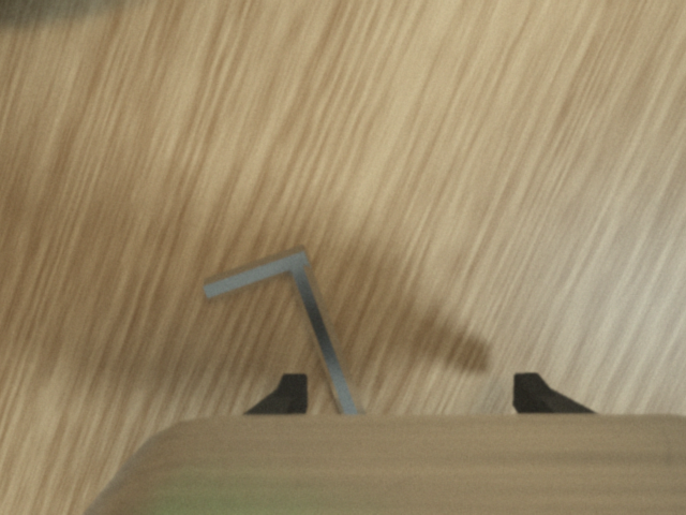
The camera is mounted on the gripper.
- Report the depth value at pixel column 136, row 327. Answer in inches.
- The depth is 5.9 inches.
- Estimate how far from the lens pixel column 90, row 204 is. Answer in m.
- Around 0.145 meters.
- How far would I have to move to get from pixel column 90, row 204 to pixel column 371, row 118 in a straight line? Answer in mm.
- Best guess: 77 millimeters.
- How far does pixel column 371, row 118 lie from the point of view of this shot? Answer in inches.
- 5.5 inches, roughly.
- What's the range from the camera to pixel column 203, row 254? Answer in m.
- Roughly 0.146 meters from the viewpoint.
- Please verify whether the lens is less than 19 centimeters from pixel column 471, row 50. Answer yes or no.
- Yes
